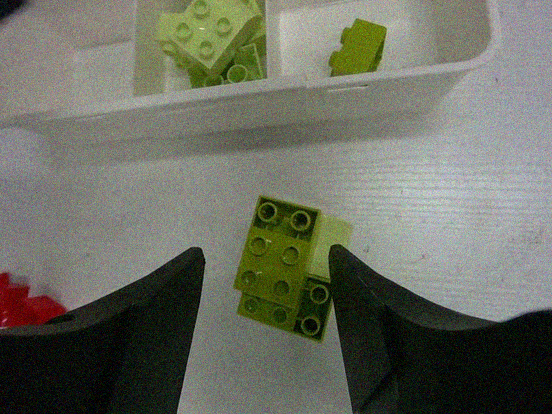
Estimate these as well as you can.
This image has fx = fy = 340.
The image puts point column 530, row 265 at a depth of 189 mm.
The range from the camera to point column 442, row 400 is 55 mm.
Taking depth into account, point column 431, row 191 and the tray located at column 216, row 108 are 136 mm apart.
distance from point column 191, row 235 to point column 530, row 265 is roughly 205 mm
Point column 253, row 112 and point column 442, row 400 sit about 172 mm from each other.
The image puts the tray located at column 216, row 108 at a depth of 187 mm.
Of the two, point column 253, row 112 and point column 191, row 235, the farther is point column 191, row 235.
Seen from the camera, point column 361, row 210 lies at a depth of 211 mm.
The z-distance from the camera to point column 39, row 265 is 253 mm.
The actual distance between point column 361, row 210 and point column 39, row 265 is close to 238 mm.
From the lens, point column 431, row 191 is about 205 mm away.
